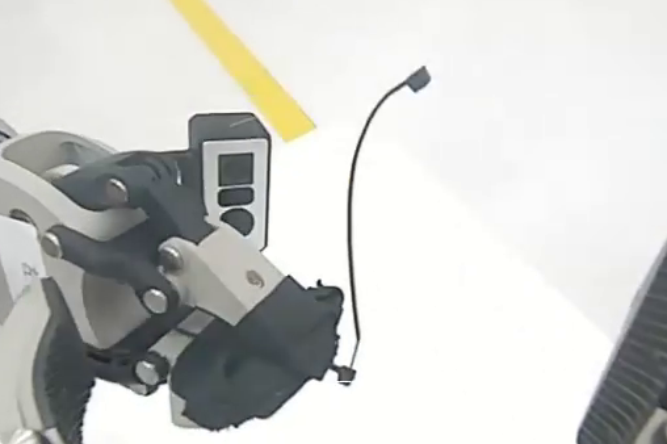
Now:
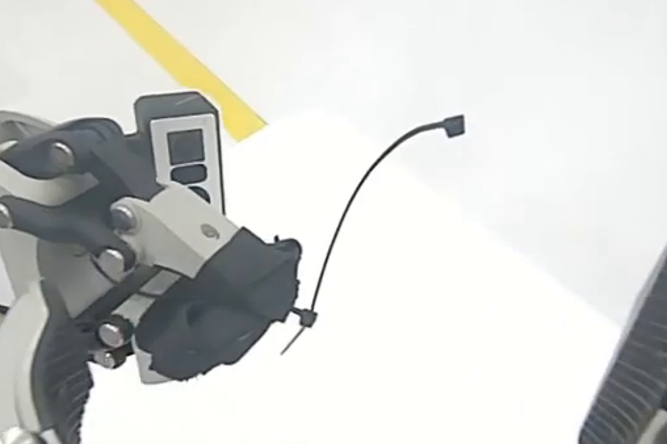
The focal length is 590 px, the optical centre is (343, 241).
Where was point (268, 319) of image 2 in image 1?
[305, 376]
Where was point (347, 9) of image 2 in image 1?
[399, 8]
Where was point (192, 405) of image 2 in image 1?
hidden
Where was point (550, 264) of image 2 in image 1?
[581, 287]
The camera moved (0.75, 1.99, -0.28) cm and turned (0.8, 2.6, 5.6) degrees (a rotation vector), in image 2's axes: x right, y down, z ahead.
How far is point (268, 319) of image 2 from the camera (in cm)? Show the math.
Same point in image 1: (305, 376)
Lens distortion: small
With the camera's turn undone = (305, 376) rotated by (-0.8, -2.6, -5.6) degrees = (292, 390)
Shift in y = 390 - 319 = 71 px
Pixels from centre = 390 - 241 = 149 px
Depth = (focal length * move down - pixels from centre * move ahead) / shift = (590 * 1.99 - 149 * (-0.28)) / 71 = (1174.1 - (-41.72)) / 71 = 1215.82 / 71 = 17.1 cm
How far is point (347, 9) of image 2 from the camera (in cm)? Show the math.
Same point in image 1: (399, 8)
Lens distortion: small
With the camera's turn undone = (399, 8) rotated by (-0.8, -2.6, -5.6) degrees = (350, 15)
Shift in y = 15 - 9 = 6 px, too small to triangulate
Estimated depth: about 195.4 cm
